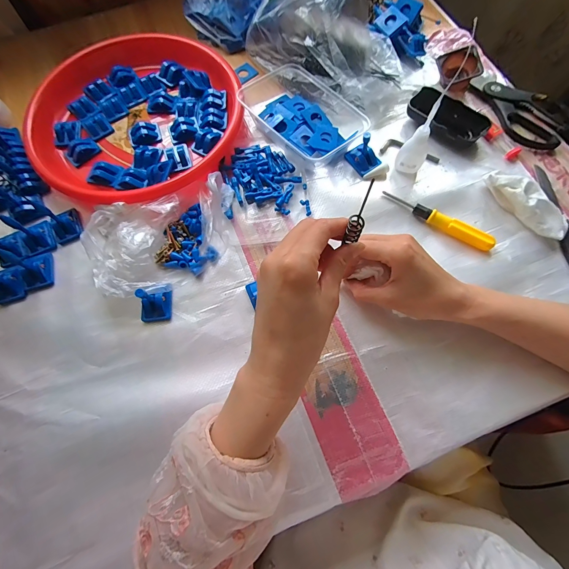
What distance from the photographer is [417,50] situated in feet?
1.49

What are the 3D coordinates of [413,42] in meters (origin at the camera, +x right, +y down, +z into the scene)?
(0.201, -0.376, 0.453)

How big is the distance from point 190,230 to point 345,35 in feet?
1.31

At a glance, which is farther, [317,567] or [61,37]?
[61,37]

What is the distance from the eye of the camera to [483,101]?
1.432 feet

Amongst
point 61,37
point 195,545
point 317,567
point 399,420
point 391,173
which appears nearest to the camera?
point 195,545

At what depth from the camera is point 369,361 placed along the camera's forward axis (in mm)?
320

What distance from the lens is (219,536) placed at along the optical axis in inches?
7.23

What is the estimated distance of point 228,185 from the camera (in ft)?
1.28

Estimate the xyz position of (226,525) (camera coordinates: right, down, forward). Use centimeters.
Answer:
(-3.7, 15.3, 18.5)

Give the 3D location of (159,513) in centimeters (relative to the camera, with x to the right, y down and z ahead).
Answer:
(-8.5, 15.7, 19.9)

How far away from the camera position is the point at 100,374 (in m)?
0.33

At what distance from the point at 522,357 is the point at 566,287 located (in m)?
0.11

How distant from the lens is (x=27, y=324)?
0.35m

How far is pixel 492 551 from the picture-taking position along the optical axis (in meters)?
0.28

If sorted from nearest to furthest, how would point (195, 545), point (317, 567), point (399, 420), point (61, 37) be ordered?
point (195, 545)
point (399, 420)
point (317, 567)
point (61, 37)

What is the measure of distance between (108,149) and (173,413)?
1.266 feet

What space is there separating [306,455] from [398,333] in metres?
0.16

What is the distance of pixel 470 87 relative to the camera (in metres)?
0.45

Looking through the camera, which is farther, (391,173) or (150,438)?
(391,173)

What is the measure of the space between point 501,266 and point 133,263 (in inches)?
17.12

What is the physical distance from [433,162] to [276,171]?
0.22 m

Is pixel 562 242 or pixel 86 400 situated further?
pixel 562 242
